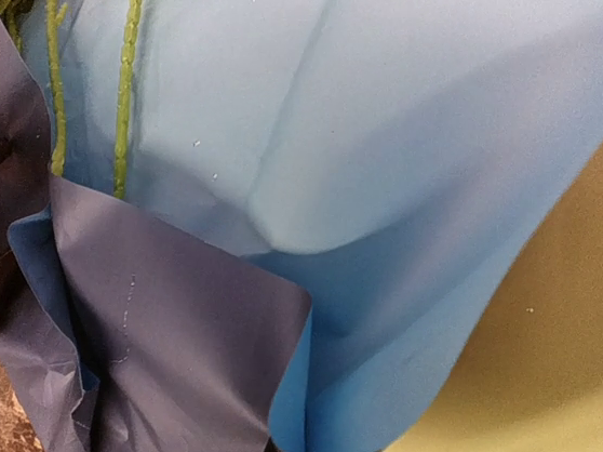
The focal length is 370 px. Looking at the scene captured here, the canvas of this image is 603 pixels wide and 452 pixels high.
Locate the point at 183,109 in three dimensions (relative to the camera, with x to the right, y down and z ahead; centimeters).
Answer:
(-4.5, -4.5, 13.2)

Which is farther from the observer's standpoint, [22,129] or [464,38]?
[22,129]

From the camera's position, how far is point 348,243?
0.12 metres

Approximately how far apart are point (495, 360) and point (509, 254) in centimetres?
3.7

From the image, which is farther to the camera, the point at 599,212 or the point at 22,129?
the point at 22,129

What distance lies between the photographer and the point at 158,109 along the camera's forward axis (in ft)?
0.44

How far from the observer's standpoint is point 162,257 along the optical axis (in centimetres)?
12.6

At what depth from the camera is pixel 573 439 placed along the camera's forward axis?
10.0 centimetres

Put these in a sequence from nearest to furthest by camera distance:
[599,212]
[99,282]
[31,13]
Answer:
[599,212], [99,282], [31,13]

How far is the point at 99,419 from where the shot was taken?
13.7 centimetres

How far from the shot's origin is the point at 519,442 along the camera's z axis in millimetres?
106

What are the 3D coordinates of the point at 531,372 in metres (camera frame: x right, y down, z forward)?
(0.081, 0.051, 0.106)

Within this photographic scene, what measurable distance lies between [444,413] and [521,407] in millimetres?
30

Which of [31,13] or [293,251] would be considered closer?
[293,251]

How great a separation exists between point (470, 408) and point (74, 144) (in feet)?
0.66

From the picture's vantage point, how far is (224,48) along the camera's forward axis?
128mm

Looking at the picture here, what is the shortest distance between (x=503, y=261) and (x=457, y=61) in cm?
6.7

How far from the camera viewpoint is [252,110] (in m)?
0.12

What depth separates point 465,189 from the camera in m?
0.11

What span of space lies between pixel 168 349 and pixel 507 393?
4.82 inches

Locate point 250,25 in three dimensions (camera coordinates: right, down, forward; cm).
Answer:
(-1.9, -7.6, 12.6)

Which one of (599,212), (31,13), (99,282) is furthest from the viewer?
(31,13)

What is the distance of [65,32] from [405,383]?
0.23 meters
